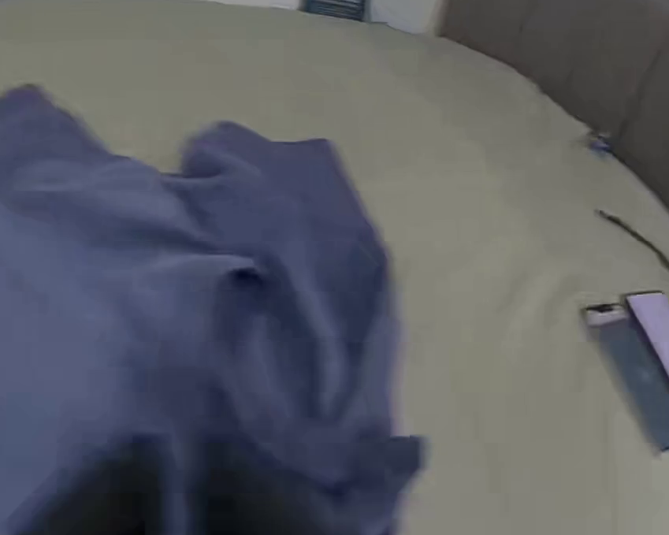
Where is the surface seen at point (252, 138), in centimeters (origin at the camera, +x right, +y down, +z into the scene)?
(-6.6, -10.9, 36.4)

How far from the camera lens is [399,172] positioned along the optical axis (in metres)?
0.423

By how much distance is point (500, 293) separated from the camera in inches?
13.36

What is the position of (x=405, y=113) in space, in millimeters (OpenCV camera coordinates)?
(96, -187, 543)

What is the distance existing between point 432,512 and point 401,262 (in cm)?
17.5

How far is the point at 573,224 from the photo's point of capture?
0.454 m

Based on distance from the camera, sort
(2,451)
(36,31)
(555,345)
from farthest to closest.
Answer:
(36,31)
(555,345)
(2,451)

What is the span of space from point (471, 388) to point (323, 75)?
0.467 metres

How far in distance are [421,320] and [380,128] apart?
269 millimetres

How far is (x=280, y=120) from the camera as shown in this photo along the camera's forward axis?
17.37 inches

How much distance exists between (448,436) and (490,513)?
0.049 m

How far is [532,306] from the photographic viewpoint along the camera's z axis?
34.2cm

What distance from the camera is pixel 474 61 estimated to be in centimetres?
86.3

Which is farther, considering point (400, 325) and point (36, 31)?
point (36, 31)

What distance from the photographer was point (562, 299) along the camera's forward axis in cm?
36.0

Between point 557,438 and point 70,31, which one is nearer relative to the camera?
point 557,438

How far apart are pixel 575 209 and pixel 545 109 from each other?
30.7 cm

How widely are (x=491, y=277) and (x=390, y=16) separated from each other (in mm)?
987

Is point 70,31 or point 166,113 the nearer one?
point 166,113

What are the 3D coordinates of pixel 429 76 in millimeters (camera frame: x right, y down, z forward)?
(174, -307, 706)

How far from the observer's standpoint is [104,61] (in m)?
0.473

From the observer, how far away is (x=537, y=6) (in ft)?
2.594

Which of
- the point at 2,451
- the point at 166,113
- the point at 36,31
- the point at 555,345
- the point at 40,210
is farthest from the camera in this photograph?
the point at 36,31
